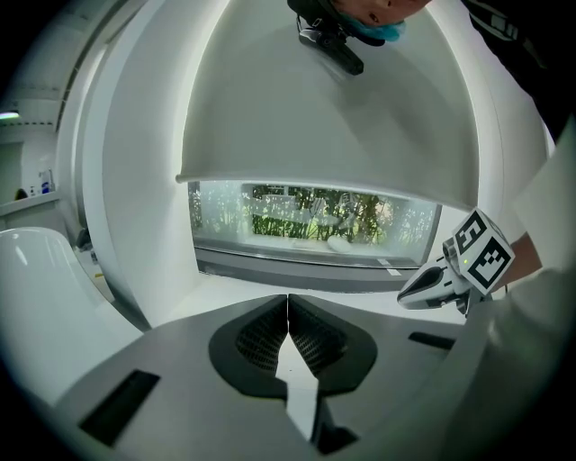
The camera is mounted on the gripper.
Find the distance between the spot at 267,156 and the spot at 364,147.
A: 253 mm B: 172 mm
B
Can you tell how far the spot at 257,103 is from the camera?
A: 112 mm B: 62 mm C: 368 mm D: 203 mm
D
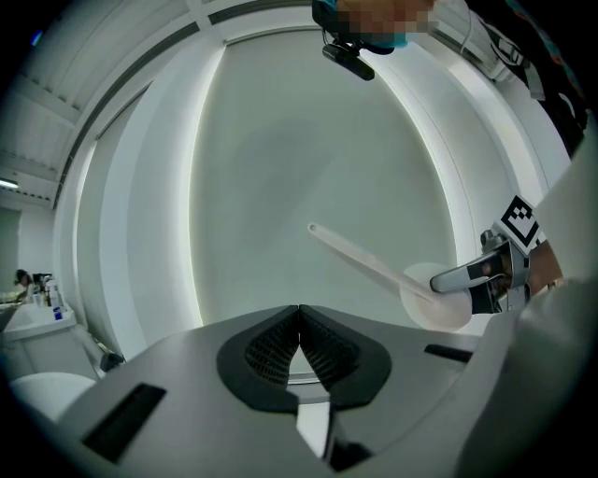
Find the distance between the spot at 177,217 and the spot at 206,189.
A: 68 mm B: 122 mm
B
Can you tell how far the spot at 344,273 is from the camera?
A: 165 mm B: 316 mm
B
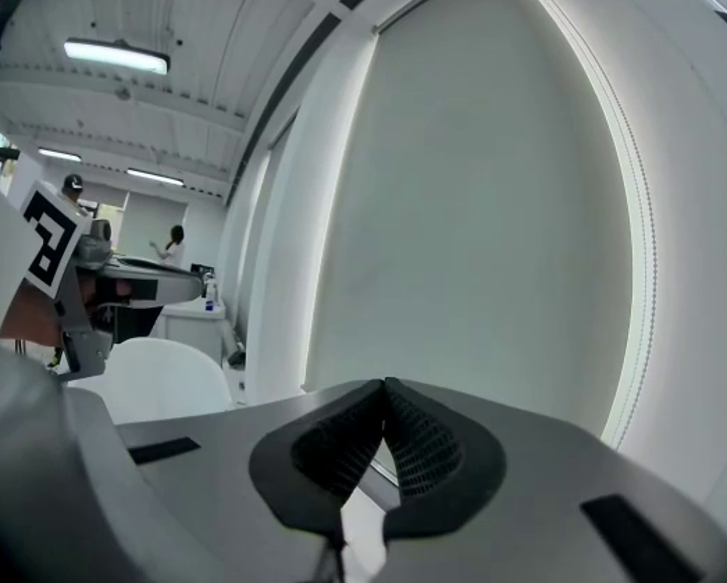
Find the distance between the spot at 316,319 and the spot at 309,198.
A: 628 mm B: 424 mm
B
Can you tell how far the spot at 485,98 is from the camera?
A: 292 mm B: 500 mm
A
